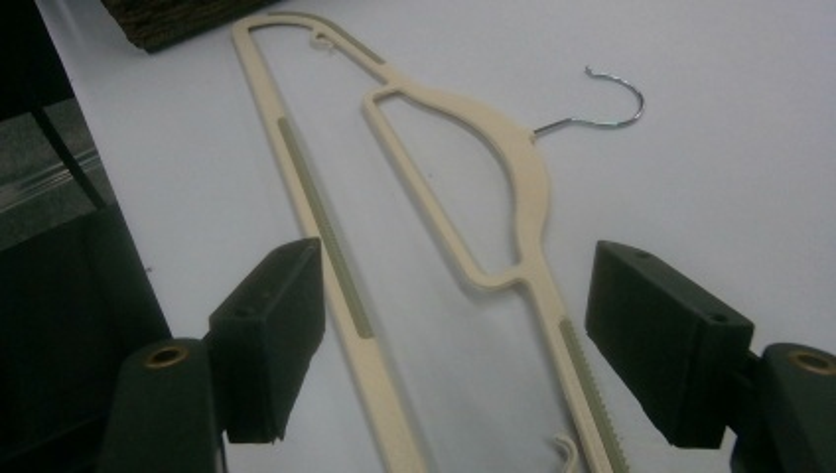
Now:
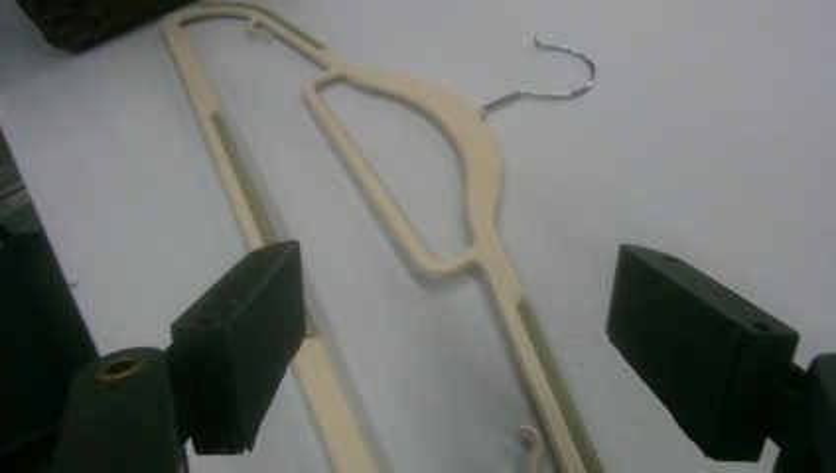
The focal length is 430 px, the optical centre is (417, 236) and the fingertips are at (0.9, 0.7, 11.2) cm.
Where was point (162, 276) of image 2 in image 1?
[229, 269]
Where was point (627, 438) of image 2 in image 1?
[658, 457]
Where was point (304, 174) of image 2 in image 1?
[362, 182]
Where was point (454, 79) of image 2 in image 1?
[506, 101]
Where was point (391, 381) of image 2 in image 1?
[438, 384]
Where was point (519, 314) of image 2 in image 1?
[560, 332]
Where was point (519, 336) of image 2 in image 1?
[560, 352]
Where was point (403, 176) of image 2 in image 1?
[455, 192]
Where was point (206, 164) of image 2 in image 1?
[270, 166]
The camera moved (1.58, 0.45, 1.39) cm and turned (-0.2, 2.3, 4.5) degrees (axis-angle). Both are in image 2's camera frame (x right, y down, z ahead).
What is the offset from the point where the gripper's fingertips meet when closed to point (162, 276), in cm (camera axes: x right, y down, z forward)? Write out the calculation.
In image 1: (229, 269)
Lens distortion: small
With the camera's turn undone = (229, 269) rotated by (0.2, -2.3, -4.5) degrees = (211, 284)
Shift in x = 211 − 162 = 49 px
Pixels from centre = 211 − 417 = -206 px
Depth = (focal length × move right − pixels from centre × move ahead) / shift = (430 × 1.58 − (-206) × 1.39) / 49 = (679.4 − (-286.34)) / 49 = 965.74 / 49 = 19.7 cm
Right of the camera = (x − centre x) × depth / focal length = (162 − 417) × 19.7 / 430 = -11.7 cm
Down from the camera = (y − centre y) × depth / focal length = (276 − 236) × 19.7 / 430 = 1.8 cm
From the fingertips = (right, down, depth) − fingertips = (-11.7, 1.8, 19.7) − (0.9, 0.7, 11.2) = (-12.6, 1.1, 8.5) cm
Between the fingers? no
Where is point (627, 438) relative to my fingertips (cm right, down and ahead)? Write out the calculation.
In image 1: (658, 457)
Lens distortion: small
With the camera's turn undone = (658, 457) rotated by (0.2, -2.3, -4.5) degrees = (651, 432)
Shift in x = 651 − 627 = 24 px
Pixels from centre = 651 − 417 = 234 px
Depth = (focal length × move right − pixels from centre × move ahead) / shift = (430 × 1.58 − 234 × 1.39) / 24 = (679.4 − 325.26) / 24 = 354.14 / 24 = 14.8 cm
Right of the camera = (x − centre x) × depth / focal length = (627 − 417) × 14.8 / 430 = 7.2 cm
Down from the camera = (y − centre y) × depth / focal length = (438 − 236) × 14.8 / 430 = 7.0 cm
From the fingertips = (right, down, depth) − fingertips = (7.2, 7.0, 14.8) − (0.9, 0.7, 11.2) = (6.3, 6.3, 3.6) cm
Between the fingers? no
